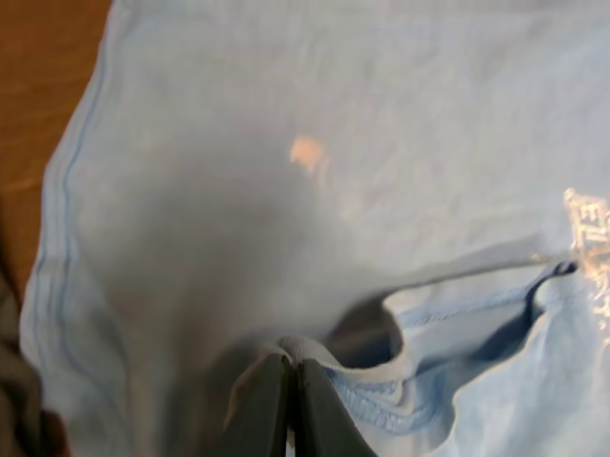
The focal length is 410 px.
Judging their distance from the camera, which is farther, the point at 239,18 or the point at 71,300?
the point at 239,18

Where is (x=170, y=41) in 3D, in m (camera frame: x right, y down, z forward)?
(-0.058, -0.081, 0.177)

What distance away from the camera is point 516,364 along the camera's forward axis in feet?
0.576

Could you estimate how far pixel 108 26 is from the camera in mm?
175

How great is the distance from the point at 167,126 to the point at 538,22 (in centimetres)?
17.6

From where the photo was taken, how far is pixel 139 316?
0.162m

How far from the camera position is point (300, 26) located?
183 millimetres

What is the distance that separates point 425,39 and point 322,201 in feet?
0.290

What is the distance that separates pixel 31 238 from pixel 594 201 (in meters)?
0.243

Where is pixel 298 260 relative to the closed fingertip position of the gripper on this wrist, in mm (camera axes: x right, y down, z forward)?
(0, -21, 76)

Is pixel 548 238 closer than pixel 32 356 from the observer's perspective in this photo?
No

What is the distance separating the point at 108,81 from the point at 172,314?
102mm

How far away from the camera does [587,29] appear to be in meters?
0.195

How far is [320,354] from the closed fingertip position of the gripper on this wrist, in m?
0.074

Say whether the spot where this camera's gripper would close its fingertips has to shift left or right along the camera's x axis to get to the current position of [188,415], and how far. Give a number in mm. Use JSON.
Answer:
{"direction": "left", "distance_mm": 43}

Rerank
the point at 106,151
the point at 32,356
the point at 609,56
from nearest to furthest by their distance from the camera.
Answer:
the point at 32,356 → the point at 106,151 → the point at 609,56

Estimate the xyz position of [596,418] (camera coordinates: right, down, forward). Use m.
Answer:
(0.124, 0.081, 0.177)

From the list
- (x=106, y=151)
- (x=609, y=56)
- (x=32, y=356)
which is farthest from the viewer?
(x=609, y=56)

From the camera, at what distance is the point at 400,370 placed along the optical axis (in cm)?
17.2

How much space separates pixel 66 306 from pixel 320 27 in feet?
0.517

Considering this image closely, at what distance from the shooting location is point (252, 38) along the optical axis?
0.592 feet

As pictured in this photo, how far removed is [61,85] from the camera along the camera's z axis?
171mm

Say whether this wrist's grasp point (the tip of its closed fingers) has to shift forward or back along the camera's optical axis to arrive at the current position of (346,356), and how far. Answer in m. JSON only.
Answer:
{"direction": "forward", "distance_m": 0.074}

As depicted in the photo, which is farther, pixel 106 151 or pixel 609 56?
pixel 609 56

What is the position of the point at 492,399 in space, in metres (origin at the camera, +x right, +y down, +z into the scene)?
(0.079, 0.072, 0.174)

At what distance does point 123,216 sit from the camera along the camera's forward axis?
16.6 cm

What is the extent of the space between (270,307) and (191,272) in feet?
0.115
